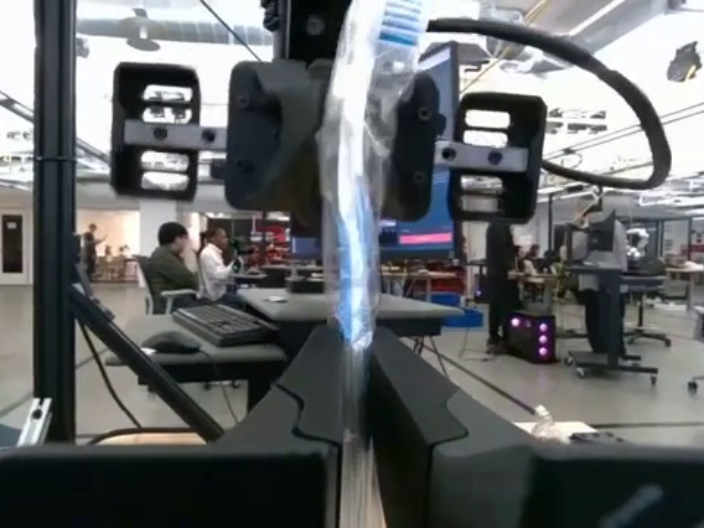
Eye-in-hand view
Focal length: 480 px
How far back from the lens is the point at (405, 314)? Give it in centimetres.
It's 111.2 centimetres away.
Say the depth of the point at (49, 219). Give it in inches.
Somewhere near 19.7 inches.
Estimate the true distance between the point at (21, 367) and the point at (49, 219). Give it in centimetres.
roughly 414.1 centimetres
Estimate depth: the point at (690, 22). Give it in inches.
That's 179.9 inches.
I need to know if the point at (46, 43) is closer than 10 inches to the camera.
No
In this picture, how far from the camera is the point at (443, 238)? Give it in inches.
I'd estimate 38.6 inches.
